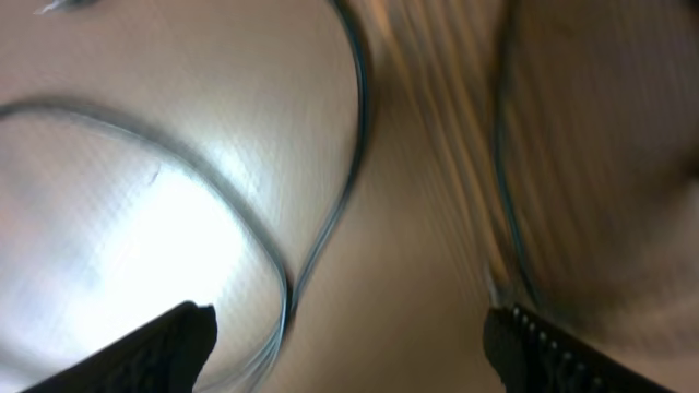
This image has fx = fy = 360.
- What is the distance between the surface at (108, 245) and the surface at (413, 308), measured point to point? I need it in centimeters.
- 17.4 centimetres
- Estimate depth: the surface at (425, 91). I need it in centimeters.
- 17.6 centimetres
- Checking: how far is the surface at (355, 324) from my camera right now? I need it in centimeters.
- 21.1 centimetres
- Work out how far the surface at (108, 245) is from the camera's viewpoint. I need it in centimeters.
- 19.1 centimetres
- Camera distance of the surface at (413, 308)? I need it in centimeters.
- 21.0 centimetres
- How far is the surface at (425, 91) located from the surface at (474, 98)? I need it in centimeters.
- 2.5 centimetres
